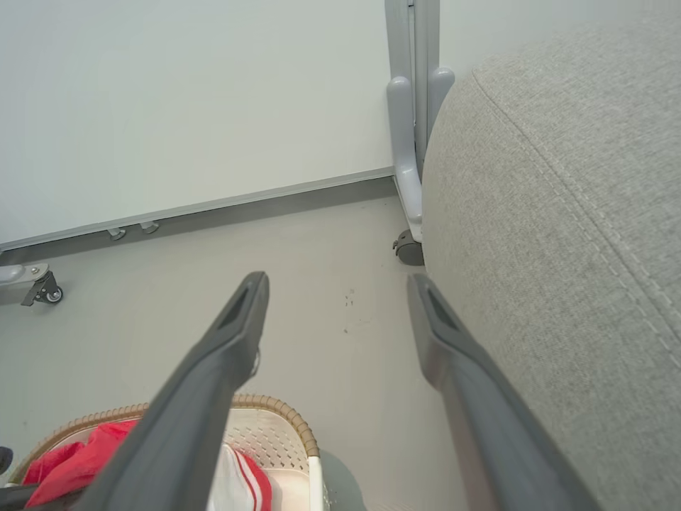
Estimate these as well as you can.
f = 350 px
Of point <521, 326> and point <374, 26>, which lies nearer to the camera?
The nearer one is point <521, 326>.
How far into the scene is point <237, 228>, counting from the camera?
Estimated at 0.809 m.
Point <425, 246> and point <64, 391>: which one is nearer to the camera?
Point <425, 246>.
